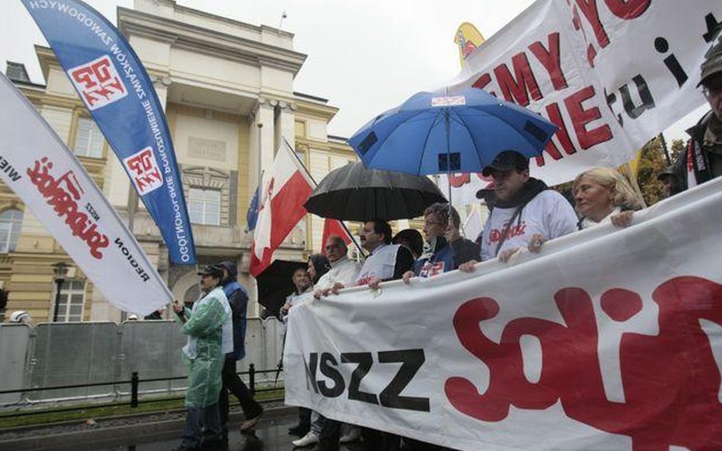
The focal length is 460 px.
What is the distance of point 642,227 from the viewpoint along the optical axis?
6.59ft

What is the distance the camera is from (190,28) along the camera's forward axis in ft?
78.2

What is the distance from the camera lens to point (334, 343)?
377 centimetres

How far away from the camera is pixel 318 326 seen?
13.1 ft

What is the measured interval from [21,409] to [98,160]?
1742 centimetres

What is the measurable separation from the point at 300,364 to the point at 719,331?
10.8 ft

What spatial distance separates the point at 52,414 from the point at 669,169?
8307mm

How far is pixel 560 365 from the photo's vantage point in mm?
2236

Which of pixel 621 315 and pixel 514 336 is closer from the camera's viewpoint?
pixel 621 315

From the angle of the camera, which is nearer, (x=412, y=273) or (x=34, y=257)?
(x=412, y=273)

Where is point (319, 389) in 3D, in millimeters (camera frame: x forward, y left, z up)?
(3861, 351, -1386)

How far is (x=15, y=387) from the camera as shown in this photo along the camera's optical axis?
26.1ft

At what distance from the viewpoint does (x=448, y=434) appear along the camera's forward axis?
2.66 meters

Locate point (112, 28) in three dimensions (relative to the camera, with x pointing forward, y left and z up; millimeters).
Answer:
(5034, 2742, 2182)

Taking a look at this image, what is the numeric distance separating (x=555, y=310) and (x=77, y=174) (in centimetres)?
383

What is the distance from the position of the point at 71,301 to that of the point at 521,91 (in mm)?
22217

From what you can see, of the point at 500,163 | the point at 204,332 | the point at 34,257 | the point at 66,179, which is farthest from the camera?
the point at 34,257

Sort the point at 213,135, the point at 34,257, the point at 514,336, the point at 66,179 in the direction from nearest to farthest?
the point at 514,336
the point at 66,179
the point at 34,257
the point at 213,135

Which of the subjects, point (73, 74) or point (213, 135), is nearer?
point (73, 74)

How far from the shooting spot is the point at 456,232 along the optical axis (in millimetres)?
3483

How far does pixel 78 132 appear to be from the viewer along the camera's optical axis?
2262 cm

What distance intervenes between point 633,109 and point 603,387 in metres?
1.98

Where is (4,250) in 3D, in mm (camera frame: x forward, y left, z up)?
(21271, 16602, -1150)
